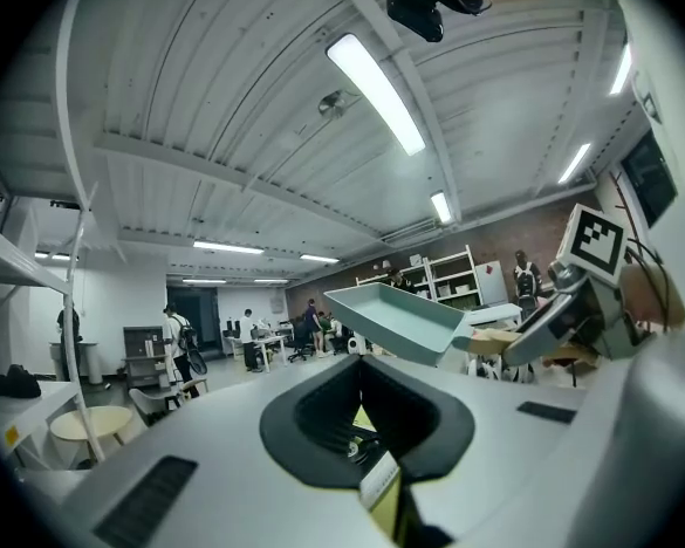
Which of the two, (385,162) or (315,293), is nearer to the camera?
(385,162)

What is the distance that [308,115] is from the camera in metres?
1.276

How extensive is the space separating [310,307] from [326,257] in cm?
146.7

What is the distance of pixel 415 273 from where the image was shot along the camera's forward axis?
4.409 meters

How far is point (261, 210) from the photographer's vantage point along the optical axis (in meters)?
2.614

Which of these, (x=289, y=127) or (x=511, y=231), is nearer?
(x=289, y=127)

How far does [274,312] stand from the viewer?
565.9 centimetres

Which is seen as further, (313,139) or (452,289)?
(452,289)

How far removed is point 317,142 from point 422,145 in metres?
1.057

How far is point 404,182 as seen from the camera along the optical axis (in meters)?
2.460

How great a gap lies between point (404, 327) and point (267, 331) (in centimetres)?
497.1

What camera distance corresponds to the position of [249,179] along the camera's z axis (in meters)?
1.840

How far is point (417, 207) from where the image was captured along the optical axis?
10.759 feet

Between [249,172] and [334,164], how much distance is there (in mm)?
1026

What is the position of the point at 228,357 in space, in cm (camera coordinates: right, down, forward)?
(-380.5, 278.8, 510.2)

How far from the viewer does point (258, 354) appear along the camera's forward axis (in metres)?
4.419

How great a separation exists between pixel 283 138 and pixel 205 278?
4733 millimetres

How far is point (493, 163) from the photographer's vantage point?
76.98 inches

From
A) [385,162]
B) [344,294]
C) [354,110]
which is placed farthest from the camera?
[385,162]

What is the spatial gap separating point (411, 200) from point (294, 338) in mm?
4528

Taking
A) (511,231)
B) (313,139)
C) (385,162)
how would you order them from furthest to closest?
(511,231)
(385,162)
(313,139)

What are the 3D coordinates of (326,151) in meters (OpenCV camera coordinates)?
(-0.200, -1.373, 1.748)

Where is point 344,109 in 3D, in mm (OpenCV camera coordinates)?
(-2, -1143, 959)
